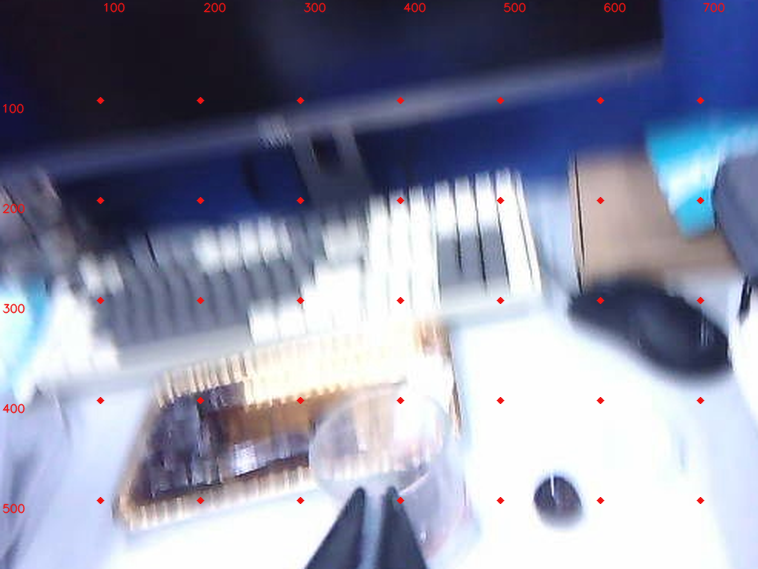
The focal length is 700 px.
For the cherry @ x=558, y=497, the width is 29 millimetres.
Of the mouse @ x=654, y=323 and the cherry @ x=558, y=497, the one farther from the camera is the mouse.
